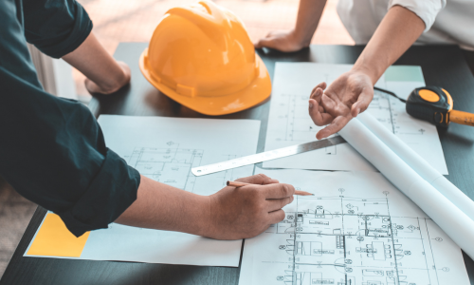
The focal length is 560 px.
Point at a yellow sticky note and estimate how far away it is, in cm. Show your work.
Pixel: (57, 239)
Edge pixels: (35, 237), (84, 243)
Apparent span = √((84 - 35)² + (243 - 237)²) = 49 px
Real span ≈ 7.4 cm
Distance = focal length × real span / apparent span = 560 × 7.4 / 49 = 84.6 cm
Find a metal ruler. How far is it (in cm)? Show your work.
Pixel: (266, 155)
Edge pixels: (192, 172), (344, 140)
Apparent span = √((344 - 192)² + (172 - 140)²) = 155 px
Real span ≈ 26.5 cm
Distance = focal length × real span / apparent span = 560 × 26.5 / 155 = 95.7 cm
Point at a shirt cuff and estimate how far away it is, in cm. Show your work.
Pixel: (103, 197)
Edge pixels: (72, 233), (130, 166)
Apparent span = √((130 - 72)² + (233 - 166)²) = 89 px
Real span ≈ 11.0 cm
Distance = focal length × real span / apparent span = 560 × 11.0 / 89 = 69.2 cm
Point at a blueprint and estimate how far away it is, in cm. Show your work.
Pixel: (169, 168)
Edge pixels: (27, 256), (258, 121)
Apparent span = √((258 - 27)² + (256 - 121)²) = 268 px
Real span ≈ 45.2 cm
Distance = focal length × real span / apparent span = 560 × 45.2 / 268 = 94.4 cm
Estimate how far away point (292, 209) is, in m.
0.866
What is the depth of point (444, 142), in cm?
95.9
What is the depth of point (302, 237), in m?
0.824
